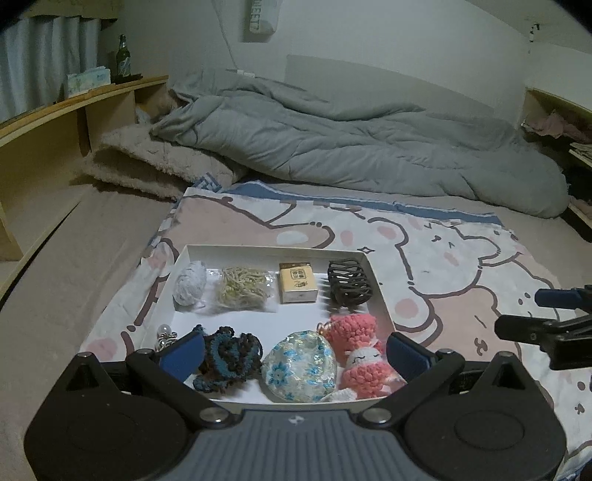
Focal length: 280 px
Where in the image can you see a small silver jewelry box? I can't see the small silver jewelry box here.
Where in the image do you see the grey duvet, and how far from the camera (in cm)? x=352, y=147, 81.1 cm
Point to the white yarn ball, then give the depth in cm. x=190, y=283, 38.3 cm
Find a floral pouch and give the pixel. x=299, y=366
